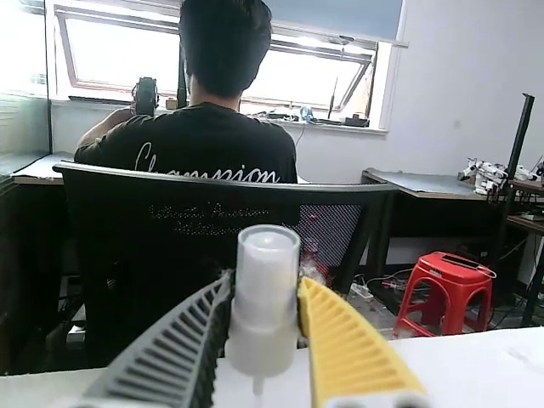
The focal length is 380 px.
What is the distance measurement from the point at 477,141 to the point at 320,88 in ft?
3.34

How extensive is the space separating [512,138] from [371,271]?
1206mm

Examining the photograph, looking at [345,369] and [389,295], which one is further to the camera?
[389,295]

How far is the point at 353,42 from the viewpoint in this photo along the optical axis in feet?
7.22

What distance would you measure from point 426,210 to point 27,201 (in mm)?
2062

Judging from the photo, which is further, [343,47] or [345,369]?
[343,47]

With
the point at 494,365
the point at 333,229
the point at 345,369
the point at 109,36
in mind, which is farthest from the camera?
the point at 109,36

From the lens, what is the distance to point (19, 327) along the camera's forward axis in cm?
147.1

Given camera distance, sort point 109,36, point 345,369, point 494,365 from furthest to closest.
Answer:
point 109,36
point 494,365
point 345,369

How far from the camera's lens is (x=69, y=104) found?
6.200 ft

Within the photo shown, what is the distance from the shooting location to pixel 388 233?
2.32 m

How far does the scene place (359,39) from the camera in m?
2.13

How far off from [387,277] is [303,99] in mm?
1221

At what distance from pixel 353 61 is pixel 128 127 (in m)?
1.88

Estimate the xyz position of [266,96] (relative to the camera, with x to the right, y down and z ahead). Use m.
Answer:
(-0.032, -0.650, 2.299)

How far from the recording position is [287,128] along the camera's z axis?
7.118 feet

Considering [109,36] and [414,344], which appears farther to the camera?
[109,36]

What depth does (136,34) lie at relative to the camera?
203.1 cm

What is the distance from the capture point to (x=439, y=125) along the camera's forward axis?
2307mm

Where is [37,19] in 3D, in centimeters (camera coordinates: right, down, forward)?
(-104.6, -82.7, 171.1)

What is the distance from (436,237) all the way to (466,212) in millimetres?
231

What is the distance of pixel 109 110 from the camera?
6.320 ft

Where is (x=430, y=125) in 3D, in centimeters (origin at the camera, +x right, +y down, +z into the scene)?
(94.8, -47.5, 229.8)
